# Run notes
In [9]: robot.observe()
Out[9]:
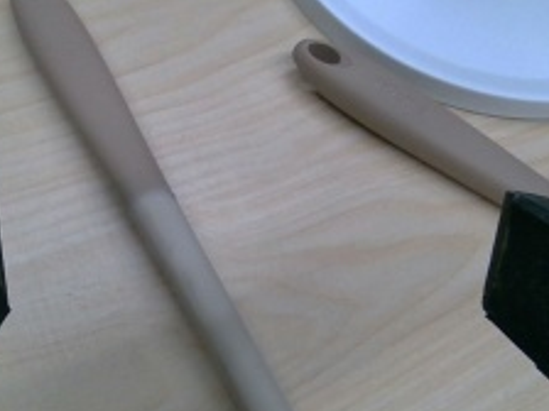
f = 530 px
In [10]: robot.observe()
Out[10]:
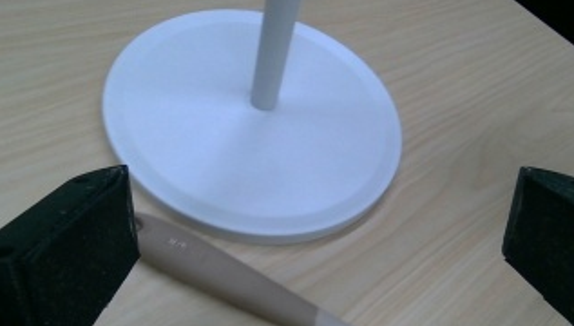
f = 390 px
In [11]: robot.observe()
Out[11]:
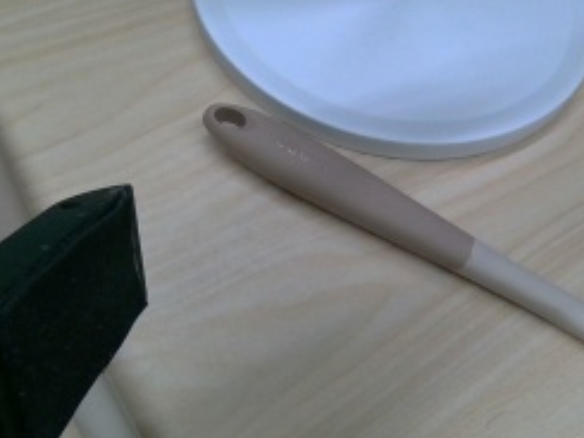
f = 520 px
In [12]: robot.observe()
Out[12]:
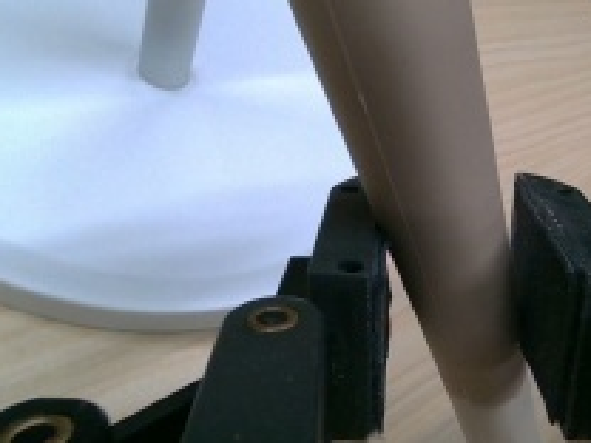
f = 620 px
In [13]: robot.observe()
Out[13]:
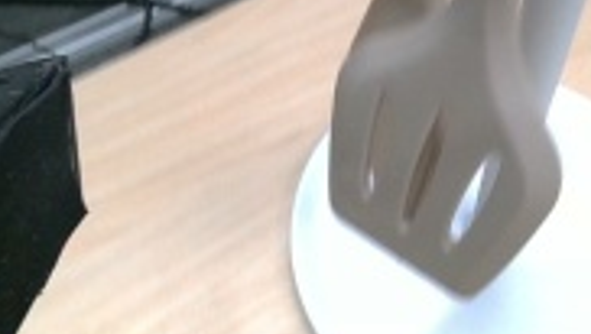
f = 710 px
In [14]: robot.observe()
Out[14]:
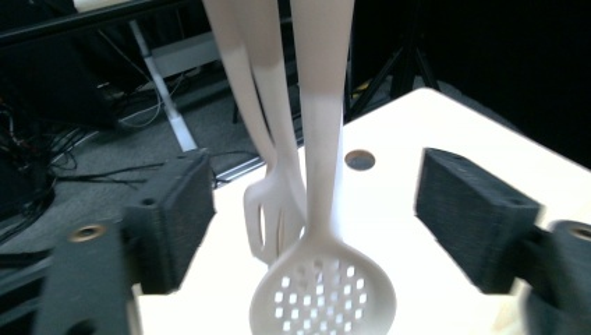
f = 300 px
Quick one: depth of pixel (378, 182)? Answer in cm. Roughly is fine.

Depth: 47 cm.

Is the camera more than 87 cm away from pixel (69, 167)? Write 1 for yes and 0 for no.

1

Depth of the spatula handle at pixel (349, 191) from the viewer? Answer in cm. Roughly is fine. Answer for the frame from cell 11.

Maybe 20 cm.

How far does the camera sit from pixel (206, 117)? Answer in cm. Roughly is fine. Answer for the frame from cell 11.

Roughly 21 cm.

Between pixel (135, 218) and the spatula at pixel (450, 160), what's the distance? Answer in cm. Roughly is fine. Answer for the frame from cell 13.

It comes to 23 cm.

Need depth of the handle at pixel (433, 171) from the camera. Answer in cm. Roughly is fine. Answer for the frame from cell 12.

I'd estimate 8 cm.

